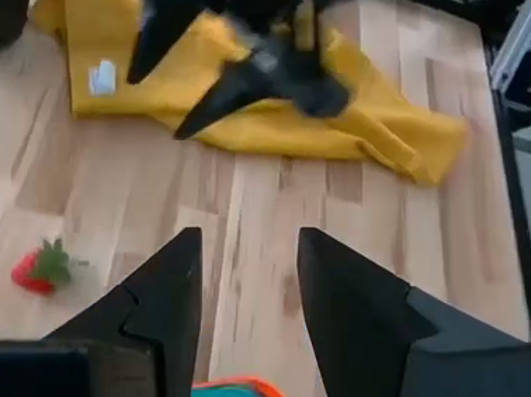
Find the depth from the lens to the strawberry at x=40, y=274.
0.310 m
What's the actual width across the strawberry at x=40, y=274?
0.037 m
